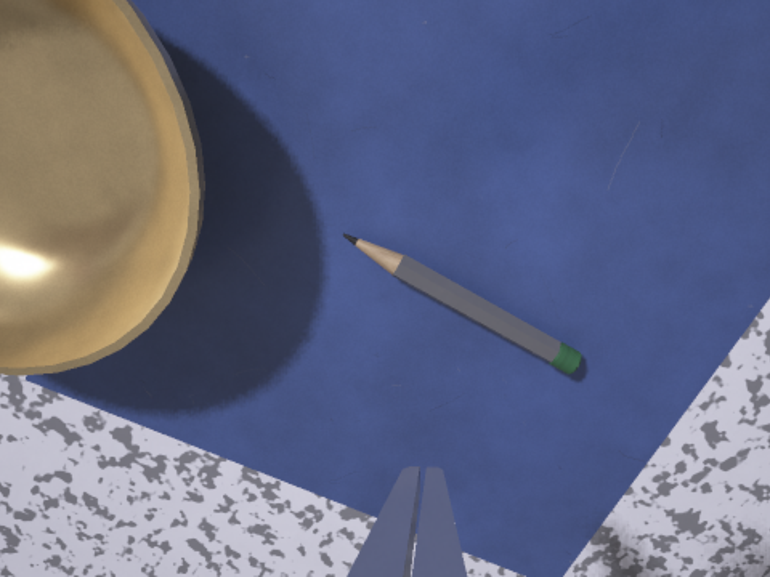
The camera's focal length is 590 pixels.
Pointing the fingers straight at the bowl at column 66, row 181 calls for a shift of six inches left and one inch up.
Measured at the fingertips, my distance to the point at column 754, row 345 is seven inches.
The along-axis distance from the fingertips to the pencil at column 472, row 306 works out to four inches.
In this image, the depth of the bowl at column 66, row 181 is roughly nine inches.
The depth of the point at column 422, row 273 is nine inches.
